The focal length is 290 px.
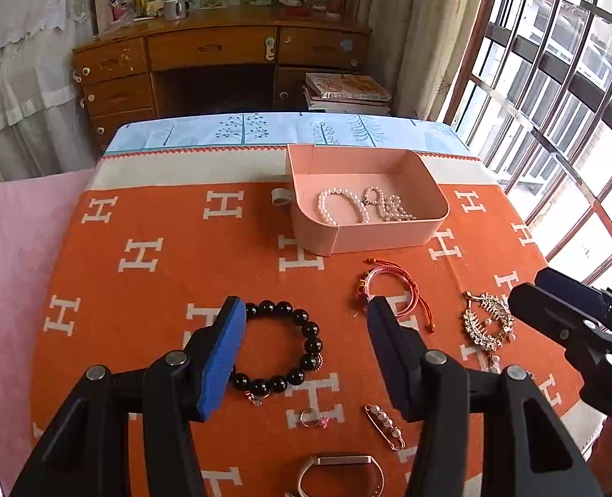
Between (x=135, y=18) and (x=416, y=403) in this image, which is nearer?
(x=416, y=403)

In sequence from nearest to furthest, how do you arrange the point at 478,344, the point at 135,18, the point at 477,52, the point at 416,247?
the point at 478,344, the point at 416,247, the point at 477,52, the point at 135,18

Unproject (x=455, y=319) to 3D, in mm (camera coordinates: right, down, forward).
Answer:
(156, 78, 267)

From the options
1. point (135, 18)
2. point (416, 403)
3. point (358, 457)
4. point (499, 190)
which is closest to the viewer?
point (416, 403)

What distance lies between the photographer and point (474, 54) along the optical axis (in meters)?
0.635

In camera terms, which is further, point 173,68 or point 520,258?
point 173,68

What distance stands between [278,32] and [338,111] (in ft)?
1.260

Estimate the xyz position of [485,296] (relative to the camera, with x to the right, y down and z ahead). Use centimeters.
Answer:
(20.5, 5.9, 28.1)

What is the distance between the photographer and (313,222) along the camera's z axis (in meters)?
0.264

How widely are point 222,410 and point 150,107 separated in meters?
1.159

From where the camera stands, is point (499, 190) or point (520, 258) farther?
point (499, 190)

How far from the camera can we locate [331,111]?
0.818 metres

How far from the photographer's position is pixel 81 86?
76.4 cm

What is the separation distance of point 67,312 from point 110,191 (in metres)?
0.176

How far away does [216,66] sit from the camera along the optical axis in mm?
913

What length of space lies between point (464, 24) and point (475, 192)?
1.435 feet

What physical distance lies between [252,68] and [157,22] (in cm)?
48.1

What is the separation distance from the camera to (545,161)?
49.22 inches

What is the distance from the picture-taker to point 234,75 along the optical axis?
1044mm

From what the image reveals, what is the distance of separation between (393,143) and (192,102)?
1.127 metres

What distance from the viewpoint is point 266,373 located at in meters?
0.225

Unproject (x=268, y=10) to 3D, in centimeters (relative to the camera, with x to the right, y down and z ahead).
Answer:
(-16.9, -104.3, 93.6)

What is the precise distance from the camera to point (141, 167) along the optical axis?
0.351 meters
